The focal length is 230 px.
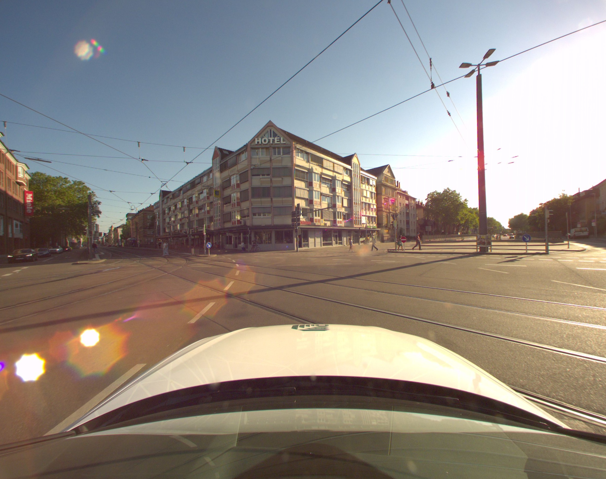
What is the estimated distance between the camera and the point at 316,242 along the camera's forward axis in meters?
39.2

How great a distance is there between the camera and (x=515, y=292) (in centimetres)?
601

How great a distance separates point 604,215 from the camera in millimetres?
54608

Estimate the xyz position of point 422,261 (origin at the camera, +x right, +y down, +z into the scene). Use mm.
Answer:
(6845, 1361, 13487)

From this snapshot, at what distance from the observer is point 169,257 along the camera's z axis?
1004 inches

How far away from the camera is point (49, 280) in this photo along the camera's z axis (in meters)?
10.6

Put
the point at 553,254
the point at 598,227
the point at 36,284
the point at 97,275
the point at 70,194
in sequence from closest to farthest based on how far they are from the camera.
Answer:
the point at 36,284 < the point at 97,275 < the point at 553,254 < the point at 598,227 < the point at 70,194

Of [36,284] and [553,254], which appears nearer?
[36,284]

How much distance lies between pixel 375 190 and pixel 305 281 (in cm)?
5241

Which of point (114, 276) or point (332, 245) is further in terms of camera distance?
point (332, 245)

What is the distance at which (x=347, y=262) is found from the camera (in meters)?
14.2

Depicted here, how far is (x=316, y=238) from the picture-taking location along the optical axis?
39265mm

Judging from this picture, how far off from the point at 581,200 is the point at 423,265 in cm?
9935

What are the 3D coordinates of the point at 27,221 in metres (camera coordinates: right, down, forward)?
(-58.63, -3.52, 47.42)

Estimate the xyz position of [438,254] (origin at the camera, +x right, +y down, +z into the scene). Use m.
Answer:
(10.09, 1.23, 17.39)

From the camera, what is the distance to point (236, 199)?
125ft

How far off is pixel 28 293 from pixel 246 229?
27062mm

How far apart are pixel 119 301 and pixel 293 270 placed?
7.12 m

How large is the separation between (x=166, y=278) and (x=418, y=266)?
39.1 ft

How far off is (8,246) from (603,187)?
125 m

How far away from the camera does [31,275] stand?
1299cm

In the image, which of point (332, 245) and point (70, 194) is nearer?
point (332, 245)

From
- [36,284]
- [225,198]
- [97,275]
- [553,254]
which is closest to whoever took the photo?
[36,284]
